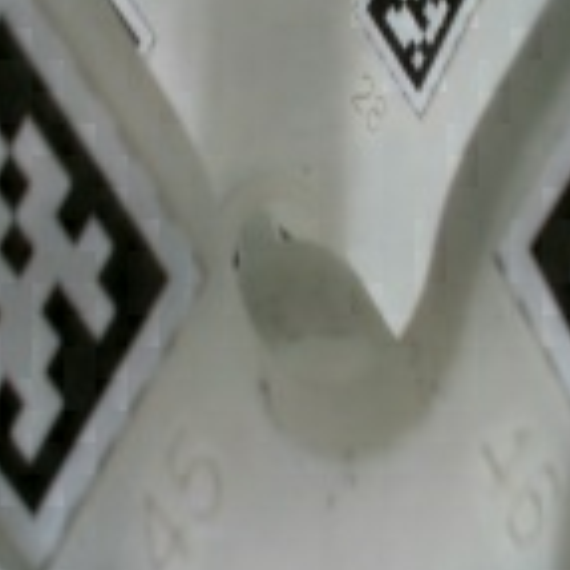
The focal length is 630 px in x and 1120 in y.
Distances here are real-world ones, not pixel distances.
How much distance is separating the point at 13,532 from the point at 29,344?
0.012 metres

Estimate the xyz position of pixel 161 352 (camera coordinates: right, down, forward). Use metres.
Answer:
(-0.012, 0.004, 0.062)

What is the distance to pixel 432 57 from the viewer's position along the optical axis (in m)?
0.174

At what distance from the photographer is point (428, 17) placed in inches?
6.78

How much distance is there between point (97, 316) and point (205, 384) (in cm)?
1.1

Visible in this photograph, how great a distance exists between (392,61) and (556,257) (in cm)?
11.4

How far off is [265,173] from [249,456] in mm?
109

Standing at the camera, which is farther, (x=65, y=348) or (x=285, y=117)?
(x=285, y=117)

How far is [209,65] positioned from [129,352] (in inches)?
4.42

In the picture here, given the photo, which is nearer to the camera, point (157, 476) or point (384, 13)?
point (157, 476)

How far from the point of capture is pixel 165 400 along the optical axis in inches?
2.48

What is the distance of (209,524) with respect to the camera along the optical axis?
66mm

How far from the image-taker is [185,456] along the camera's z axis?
2.54 inches

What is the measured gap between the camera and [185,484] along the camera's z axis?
0.065 m

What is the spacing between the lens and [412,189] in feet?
0.585

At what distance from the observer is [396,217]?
0.179m

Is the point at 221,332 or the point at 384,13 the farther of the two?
the point at 384,13

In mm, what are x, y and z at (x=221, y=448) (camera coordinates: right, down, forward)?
(-7, 9, 65)

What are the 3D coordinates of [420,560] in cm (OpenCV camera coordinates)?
(1.5, 1.7, 6.9)

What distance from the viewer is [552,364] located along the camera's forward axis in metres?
0.066

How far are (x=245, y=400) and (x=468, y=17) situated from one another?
0.132m
